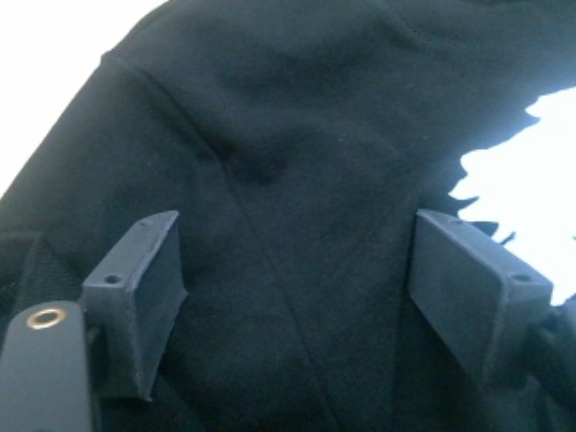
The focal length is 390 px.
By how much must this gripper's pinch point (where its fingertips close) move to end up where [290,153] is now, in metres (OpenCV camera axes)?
(0.001, -0.026, 0.006)

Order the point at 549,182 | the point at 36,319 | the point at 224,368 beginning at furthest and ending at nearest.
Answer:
the point at 549,182 → the point at 224,368 → the point at 36,319

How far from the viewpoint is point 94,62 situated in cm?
15.3

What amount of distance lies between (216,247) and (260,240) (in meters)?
0.013

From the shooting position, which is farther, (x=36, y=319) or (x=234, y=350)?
(x=234, y=350)

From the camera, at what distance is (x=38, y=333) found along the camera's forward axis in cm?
5.9

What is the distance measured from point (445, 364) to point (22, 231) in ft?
0.392

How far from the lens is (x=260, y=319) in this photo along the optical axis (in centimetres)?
9.8

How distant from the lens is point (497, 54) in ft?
0.427

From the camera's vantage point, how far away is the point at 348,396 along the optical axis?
0.093 meters

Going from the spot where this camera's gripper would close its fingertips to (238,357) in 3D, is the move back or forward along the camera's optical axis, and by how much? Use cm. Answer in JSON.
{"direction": "back", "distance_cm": 2.0}

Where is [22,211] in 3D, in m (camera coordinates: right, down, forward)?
(-0.080, -0.001, 0.110)

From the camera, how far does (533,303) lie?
70 mm

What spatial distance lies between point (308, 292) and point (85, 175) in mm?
77

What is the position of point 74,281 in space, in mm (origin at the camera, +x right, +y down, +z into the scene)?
(-58, 18, 102)

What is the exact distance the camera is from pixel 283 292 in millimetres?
101

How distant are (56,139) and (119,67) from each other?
1.23 inches

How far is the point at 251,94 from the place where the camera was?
0.127 metres

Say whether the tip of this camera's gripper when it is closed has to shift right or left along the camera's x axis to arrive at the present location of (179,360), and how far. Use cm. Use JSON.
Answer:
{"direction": "left", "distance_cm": 2.7}

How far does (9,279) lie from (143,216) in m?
0.043

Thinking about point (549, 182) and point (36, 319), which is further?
point (549, 182)

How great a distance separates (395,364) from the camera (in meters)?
0.098

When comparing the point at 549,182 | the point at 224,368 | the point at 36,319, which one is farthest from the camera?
the point at 549,182

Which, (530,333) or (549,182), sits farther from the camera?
(549,182)

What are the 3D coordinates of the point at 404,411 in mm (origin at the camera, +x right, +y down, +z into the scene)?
(27, 46, 95)

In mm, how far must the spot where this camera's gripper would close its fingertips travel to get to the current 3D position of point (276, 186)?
17

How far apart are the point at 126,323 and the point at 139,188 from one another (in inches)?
2.29
